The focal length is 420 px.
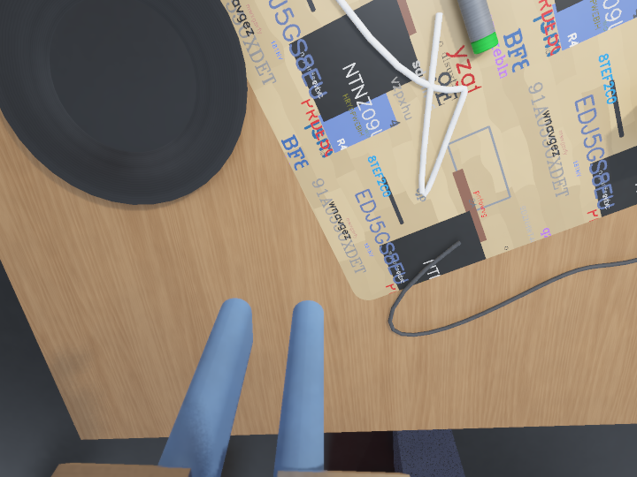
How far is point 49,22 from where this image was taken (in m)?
0.342

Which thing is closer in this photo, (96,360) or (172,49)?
(172,49)

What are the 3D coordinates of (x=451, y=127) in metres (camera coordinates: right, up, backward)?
(0.114, 0.095, -0.362)

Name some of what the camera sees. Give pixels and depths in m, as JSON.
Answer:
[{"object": "plate", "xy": [124, 92], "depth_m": 0.364}]

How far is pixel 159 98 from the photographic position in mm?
364

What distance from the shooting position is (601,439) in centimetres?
162.5

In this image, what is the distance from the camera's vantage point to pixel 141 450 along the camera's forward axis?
1.769m

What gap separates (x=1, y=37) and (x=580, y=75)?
47.3cm

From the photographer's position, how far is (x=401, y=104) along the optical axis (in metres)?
0.361

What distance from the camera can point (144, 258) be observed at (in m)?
0.435

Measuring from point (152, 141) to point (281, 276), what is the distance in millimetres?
178

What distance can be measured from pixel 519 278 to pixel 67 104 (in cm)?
45.5

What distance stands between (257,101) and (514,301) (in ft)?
1.061

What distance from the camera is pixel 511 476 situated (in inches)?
68.16

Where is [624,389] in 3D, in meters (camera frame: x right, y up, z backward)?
(0.345, -0.170, -0.475)

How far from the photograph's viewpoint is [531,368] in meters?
0.469

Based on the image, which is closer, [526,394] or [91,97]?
[91,97]

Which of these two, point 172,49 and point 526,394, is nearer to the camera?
point 172,49
